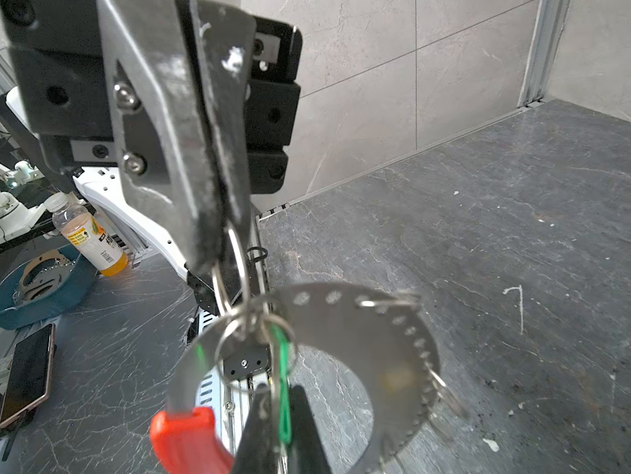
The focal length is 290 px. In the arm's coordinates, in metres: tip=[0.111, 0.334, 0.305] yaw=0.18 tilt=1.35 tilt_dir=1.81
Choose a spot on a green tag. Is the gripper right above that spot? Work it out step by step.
Green tag: pixel (284, 377)
Going straight down, the gripper lands at: (279, 398)
Offset right in the picture ≈ 0.006 m
Offset up in the picture ≈ -0.001 m
Picture right, in the arm's axes = (cos(yaw), sin(yaw)) = (cos(0.18), sin(0.18)) = (0.984, 0.179)
Picture up, in the arm's axes = (-sin(yaw), cos(yaw)) = (-0.179, 0.984)
Move = offset right × picture right + offset up × picture up = 0.006 × (0.984, 0.179) + (-0.001) × (-0.179, 0.984) = (0.006, 0.000) m
Goal = tip + move = (0.111, 0.334) + (0.006, 0.000) = (0.117, 0.334) m
Length of the move = √(0.006² + 0.000²) = 0.006 m
Lined up (within 0.02 m)? 0.006 < 0.02, so yes
